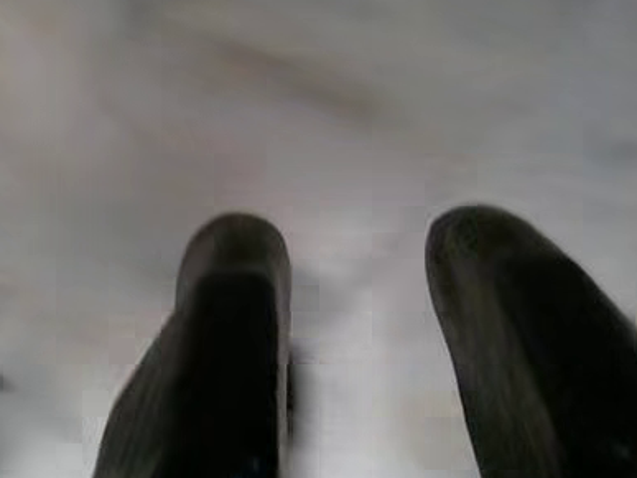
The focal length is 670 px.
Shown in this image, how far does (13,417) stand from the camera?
1.729ft

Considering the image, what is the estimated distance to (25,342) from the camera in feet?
1.754

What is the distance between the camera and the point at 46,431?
0.527 metres

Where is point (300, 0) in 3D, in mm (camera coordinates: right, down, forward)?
(-19, -242, 676)

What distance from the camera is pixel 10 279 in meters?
0.542

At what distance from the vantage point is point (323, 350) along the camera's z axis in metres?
0.553

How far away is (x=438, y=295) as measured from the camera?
102mm

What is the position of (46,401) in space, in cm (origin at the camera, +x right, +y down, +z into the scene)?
(-22.1, 13.2, 53.0)

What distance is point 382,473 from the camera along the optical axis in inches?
21.31

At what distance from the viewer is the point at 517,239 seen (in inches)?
3.30

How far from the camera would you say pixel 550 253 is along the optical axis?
8.2cm
